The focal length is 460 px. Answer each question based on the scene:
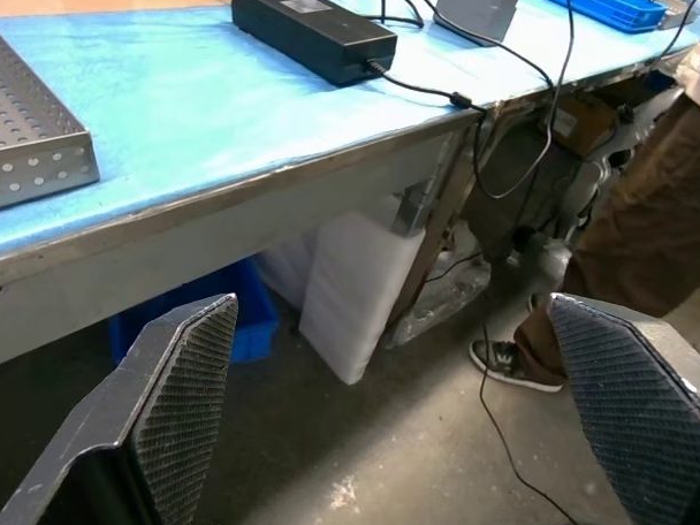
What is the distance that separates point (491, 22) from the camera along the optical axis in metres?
0.779

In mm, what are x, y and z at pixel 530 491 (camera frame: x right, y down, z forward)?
(425, 542, 1071)

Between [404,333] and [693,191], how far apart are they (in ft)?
2.382

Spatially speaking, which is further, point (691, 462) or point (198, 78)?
point (198, 78)

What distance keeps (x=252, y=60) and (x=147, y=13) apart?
0.581ft

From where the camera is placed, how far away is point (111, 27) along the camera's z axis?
54.2 centimetres

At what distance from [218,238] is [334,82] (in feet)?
0.811

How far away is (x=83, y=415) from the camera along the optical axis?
63mm

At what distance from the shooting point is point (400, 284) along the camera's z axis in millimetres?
951

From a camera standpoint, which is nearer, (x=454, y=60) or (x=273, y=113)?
(x=273, y=113)

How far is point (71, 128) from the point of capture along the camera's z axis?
1.113ft

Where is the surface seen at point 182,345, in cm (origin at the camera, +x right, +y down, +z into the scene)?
(-2.8, 1.4, 7.6)

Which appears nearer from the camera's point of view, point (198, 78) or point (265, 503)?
point (198, 78)

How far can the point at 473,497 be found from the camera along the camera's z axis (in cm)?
102.3

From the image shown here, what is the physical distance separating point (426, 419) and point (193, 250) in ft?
2.946

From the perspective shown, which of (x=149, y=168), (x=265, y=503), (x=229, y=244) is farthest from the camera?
(x=265, y=503)

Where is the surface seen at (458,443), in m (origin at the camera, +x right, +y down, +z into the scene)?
(0.267, 0.448, 1.118)

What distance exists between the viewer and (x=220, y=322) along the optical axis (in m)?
0.096

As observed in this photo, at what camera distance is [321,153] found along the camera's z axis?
0.440 m

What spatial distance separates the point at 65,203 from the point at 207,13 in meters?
0.450

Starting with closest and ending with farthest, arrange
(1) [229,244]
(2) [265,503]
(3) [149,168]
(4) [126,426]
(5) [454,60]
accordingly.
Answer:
(4) [126,426] → (3) [149,168] → (1) [229,244] → (5) [454,60] → (2) [265,503]

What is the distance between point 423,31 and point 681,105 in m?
0.501

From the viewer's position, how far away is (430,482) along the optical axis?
1.026 meters
